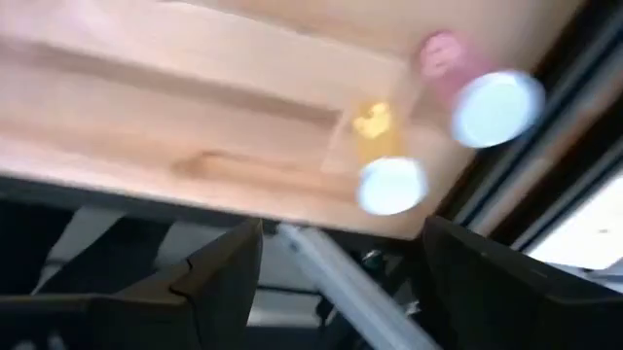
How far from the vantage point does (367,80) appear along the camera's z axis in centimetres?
16.2

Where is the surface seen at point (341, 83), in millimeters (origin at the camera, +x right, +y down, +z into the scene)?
(12, -48, 163)

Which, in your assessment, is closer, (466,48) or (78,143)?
(466,48)

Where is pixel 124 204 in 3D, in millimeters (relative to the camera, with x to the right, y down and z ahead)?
(-133, 20, 214)

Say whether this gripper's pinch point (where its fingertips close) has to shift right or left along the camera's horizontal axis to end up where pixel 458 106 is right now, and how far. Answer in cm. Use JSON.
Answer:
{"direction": "right", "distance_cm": 3.7}

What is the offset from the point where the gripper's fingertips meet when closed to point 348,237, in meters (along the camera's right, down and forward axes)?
(0.013, 0.030, 0.136)

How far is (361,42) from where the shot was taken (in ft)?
0.49

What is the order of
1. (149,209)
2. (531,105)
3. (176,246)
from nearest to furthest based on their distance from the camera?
(531,105), (149,209), (176,246)

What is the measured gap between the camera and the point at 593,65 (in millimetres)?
140

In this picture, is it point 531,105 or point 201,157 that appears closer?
point 531,105

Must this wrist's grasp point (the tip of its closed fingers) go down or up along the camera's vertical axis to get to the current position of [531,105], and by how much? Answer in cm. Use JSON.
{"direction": "up", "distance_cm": 4.2}

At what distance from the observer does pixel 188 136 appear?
7.16 inches

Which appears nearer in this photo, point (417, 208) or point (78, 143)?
point (78, 143)

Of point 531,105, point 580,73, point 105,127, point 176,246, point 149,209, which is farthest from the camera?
point 176,246

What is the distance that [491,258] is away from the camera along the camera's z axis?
0.07 meters

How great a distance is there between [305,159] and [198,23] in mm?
92

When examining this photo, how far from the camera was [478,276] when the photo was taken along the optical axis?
0.249 feet

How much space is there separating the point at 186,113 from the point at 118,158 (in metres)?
0.06

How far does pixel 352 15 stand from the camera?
142mm

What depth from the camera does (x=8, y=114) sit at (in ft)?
0.56

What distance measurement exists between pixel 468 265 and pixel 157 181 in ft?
0.62

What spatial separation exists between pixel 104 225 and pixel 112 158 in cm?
6.5

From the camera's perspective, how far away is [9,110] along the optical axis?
168 mm

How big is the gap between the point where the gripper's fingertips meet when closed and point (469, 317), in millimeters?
44

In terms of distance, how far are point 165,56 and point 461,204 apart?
19.0cm

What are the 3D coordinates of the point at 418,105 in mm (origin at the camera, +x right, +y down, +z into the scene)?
(54, -38, 173)
